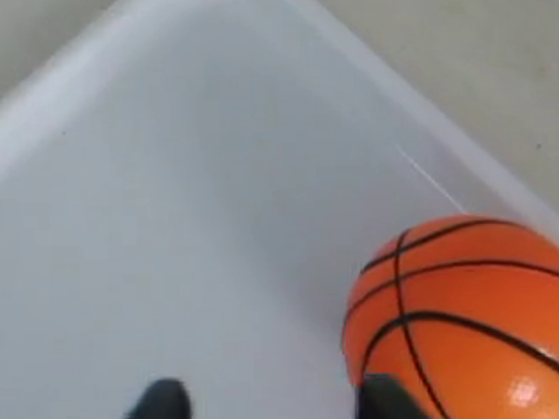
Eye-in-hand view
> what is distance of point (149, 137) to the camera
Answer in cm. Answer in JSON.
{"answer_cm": 28.6}
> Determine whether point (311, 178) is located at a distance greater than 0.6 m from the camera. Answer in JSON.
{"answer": false}
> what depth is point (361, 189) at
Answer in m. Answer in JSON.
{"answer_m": 0.260}
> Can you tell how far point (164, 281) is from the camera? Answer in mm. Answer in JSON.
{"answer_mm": 266}
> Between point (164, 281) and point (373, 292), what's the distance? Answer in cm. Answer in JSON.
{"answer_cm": 9.1}
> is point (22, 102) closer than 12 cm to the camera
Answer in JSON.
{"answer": false}
